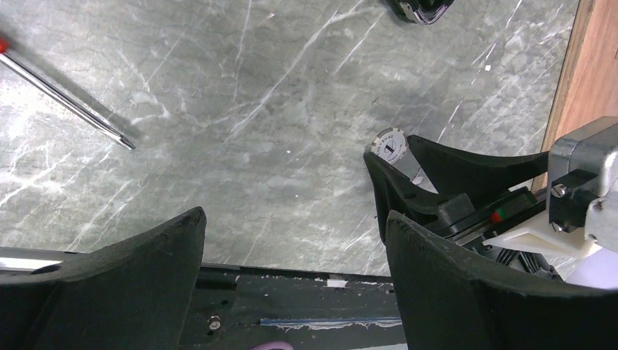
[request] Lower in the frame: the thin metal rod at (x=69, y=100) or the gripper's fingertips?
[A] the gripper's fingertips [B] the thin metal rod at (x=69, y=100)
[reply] [A]
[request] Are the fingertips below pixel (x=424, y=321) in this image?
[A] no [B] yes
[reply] [A]
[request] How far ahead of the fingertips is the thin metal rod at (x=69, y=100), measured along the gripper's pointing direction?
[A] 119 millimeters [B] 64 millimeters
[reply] [B]
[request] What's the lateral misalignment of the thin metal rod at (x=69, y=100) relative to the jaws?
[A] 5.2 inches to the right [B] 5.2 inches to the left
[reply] [B]
